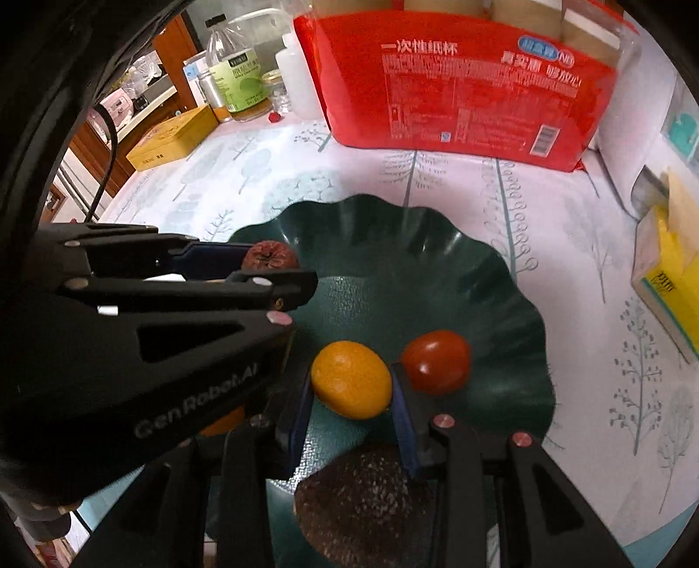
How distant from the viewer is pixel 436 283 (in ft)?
0.510

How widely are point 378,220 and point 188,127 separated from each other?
373 mm

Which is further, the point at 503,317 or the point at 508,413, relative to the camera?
the point at 503,317

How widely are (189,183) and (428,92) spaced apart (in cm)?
29.5

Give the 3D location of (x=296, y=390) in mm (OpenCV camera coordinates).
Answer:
(-21, 35, 99)

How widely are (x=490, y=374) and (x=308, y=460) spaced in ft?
0.362

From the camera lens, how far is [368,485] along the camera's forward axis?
0.257ft

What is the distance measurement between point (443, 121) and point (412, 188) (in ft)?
0.237

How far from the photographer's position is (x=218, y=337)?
62 mm

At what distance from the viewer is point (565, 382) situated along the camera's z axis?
0.408ft

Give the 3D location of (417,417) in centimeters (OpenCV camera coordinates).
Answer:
(2.2, 3.9, 8.2)

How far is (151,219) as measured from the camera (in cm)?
26.2

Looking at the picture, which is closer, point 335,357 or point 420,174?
point 335,357

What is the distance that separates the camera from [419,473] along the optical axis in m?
0.066

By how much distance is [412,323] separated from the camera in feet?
0.498

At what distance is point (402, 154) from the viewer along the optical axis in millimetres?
229

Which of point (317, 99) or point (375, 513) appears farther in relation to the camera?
point (317, 99)
